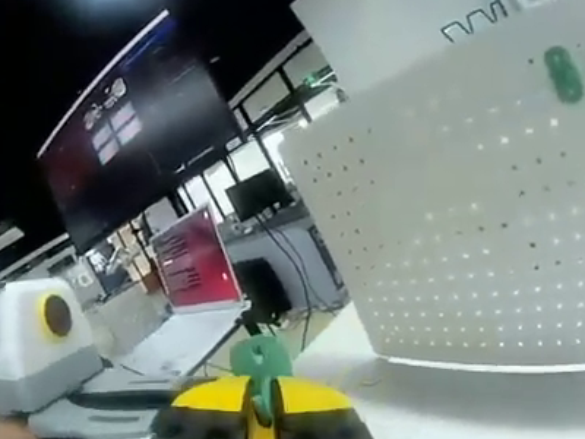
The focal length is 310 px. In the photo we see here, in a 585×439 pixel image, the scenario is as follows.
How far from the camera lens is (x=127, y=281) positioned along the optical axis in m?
4.270

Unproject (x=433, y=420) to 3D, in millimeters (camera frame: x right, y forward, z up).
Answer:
(182, 294, -242)

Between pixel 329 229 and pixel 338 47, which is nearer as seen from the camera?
pixel 329 229

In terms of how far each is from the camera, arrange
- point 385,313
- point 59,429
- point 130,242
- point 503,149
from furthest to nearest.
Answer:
point 130,242
point 385,313
point 503,149
point 59,429

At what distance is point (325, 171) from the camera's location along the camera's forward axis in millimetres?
373

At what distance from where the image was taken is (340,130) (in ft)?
1.089

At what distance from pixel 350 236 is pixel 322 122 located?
14.7cm

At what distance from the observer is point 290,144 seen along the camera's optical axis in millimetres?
391

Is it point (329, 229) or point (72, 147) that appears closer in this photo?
point (329, 229)

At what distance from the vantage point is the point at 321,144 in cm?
35.8

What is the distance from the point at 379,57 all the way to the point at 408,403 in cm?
274.3

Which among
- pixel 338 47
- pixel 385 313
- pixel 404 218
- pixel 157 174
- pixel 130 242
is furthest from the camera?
pixel 130 242

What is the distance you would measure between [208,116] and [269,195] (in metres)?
2.560

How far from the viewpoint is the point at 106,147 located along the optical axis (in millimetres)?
619

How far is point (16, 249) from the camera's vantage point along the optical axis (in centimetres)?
431.9

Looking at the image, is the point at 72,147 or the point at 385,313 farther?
the point at 72,147

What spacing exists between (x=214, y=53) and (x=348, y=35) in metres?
1.555

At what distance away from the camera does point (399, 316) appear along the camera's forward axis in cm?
39.3

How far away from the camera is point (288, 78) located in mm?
3991

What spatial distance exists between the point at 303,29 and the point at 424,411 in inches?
155.90

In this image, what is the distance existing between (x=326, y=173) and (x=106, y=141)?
547 millimetres

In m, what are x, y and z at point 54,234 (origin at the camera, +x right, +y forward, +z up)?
(-4.761, 4.909, -0.266)

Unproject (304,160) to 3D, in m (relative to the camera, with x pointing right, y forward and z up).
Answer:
(0.016, 0.386, 0.074)
